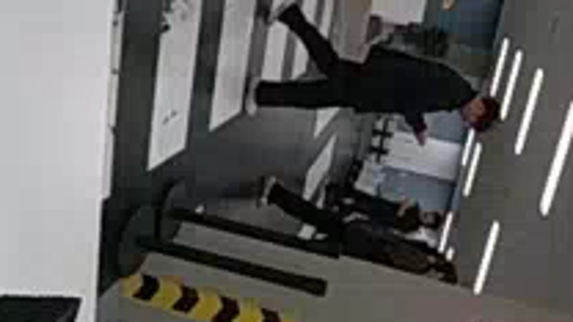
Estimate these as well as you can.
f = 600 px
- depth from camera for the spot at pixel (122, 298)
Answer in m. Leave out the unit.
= 2.717
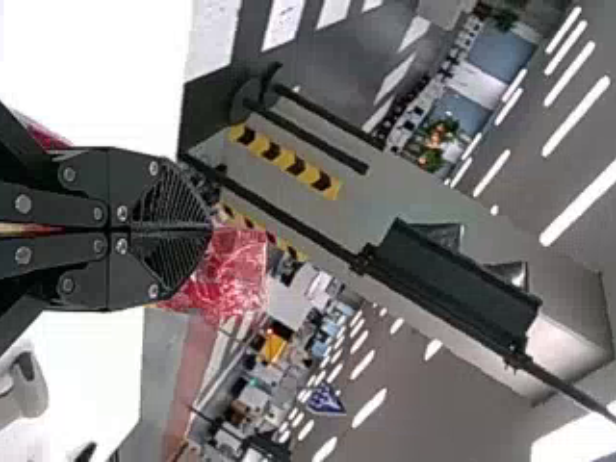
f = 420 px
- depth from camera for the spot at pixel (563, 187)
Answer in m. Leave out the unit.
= 4.483
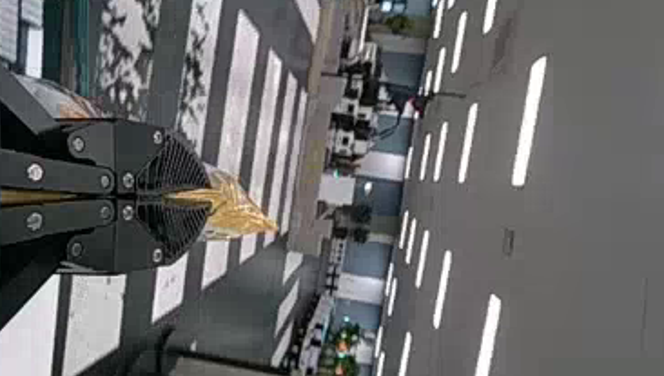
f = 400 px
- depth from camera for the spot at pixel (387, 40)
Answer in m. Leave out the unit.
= 14.247
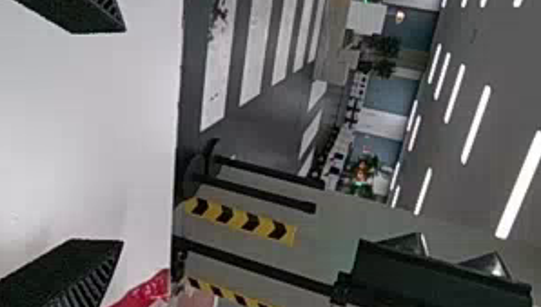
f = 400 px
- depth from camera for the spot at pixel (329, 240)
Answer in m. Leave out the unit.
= 2.655
